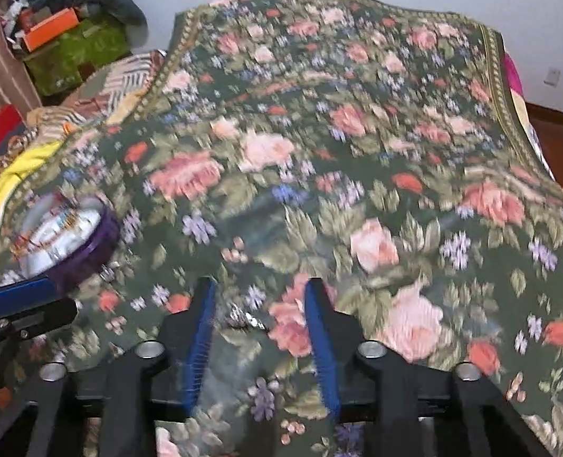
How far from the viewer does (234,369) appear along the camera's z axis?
192 millimetres

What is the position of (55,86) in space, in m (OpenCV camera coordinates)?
(-1.167, -0.730, 1.272)

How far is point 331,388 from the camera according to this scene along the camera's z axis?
0.07m

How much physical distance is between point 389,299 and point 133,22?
71.65 inches

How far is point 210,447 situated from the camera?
0.520ft

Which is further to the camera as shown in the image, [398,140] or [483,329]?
[398,140]

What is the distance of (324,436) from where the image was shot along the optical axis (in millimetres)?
140

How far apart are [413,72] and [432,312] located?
51.4 centimetres

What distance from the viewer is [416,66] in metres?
0.52

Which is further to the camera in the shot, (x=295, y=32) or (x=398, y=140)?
(x=295, y=32)

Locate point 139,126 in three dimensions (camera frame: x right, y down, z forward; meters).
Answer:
(-0.164, -0.118, 0.339)

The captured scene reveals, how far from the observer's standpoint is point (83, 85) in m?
0.96

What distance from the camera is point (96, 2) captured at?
1097mm

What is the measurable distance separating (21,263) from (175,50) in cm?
54.1

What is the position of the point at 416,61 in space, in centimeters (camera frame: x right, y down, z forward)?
(26.5, -31.2, 52.7)

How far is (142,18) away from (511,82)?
5.497ft

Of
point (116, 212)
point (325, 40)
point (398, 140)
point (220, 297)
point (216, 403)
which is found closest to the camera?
point (216, 403)

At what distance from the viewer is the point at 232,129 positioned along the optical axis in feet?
1.00

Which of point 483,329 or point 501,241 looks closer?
point 483,329

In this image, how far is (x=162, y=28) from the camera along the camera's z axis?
1.40m

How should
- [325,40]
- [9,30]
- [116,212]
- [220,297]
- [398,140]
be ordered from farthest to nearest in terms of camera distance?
1. [9,30]
2. [325,40]
3. [398,140]
4. [116,212]
5. [220,297]

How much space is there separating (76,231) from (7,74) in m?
1.74

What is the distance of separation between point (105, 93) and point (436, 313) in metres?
1.11
